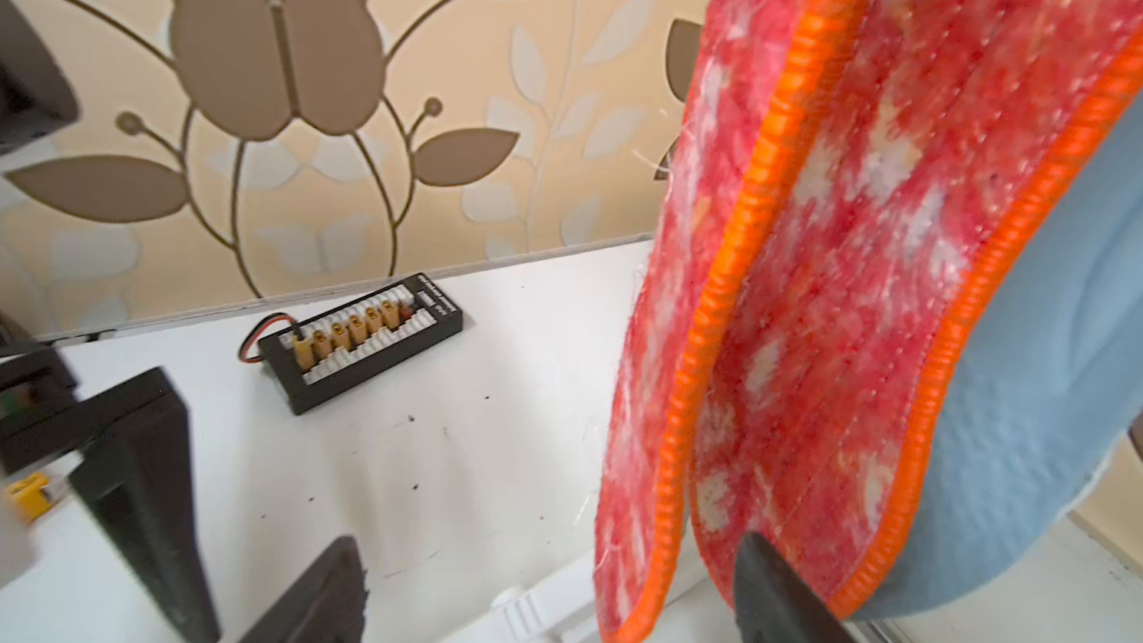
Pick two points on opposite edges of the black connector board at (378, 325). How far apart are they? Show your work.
Real size ≈ 14.2 cm
Opposite edges: (277, 378), (442, 293)
Apparent size = √((442 − 277)² + (378 − 293)²) = 186 px
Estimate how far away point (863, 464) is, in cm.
13.3
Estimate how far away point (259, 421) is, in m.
0.358
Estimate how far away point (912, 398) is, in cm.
11.9
